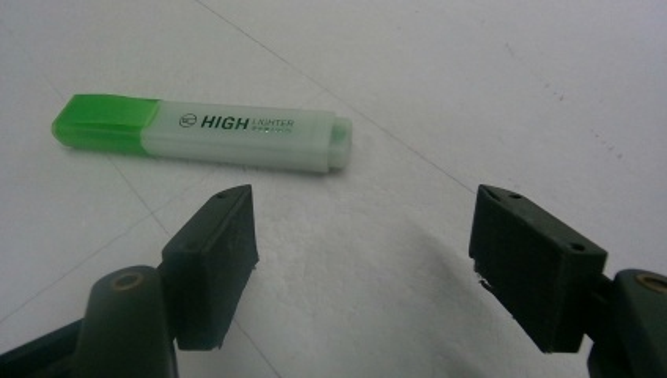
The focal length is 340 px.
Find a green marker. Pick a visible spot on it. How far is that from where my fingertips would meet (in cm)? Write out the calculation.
Where the fingertips would meet: pixel (359, 208), depth ≈ 11.2 cm
Green marker: pixel (265, 137), depth ≈ 13.2 cm
Forward = object depth - fingertip depth = 13.2 - 11.2 = 2.0 cm
Right of the fingertips ≈ -3.5 cm
Down from the fingertips ≈ -2.6 cm
Total distance = √(forward² + right² + down²) = √(2.0² + (-3.5)² + (-2.6)²) = 4.8 cm
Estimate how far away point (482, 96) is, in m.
0.16
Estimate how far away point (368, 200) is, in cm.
13.4
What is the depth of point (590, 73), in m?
0.17
